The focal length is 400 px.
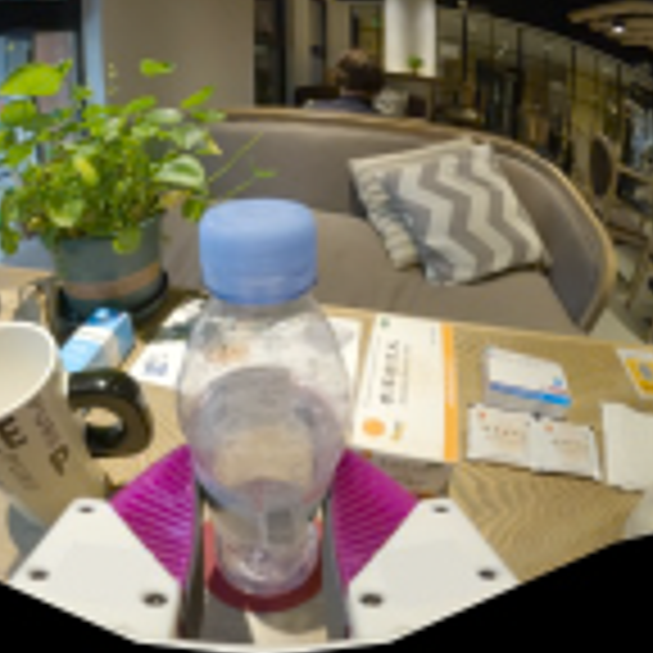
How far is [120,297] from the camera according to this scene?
0.379 metres

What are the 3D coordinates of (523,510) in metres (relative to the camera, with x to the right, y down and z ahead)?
(0.163, 0.147, 0.260)

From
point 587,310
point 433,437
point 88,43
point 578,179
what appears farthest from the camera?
point 578,179

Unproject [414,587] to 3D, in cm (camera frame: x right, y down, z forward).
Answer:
(2.2, 5.7, 7.1)

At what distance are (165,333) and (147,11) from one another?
198.5 centimetres

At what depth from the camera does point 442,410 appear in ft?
0.912

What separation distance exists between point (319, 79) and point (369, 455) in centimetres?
574.0

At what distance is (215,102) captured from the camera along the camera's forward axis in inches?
92.64

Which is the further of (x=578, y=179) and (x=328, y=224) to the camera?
(x=578, y=179)

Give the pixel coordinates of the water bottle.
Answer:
[265, 383]

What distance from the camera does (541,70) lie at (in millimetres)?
4251

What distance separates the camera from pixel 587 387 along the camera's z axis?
14.89 inches

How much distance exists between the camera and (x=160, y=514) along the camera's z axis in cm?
9.5

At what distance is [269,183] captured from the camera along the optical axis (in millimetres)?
1286

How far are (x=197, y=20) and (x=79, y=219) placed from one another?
244.0cm

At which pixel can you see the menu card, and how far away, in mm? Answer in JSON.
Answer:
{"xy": [405, 387], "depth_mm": 294}

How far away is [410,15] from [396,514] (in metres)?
5.287

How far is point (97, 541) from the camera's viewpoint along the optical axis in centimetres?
7.5

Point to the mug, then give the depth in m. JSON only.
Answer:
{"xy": [2, 396], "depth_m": 0.192}

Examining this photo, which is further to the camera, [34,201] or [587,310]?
[587,310]
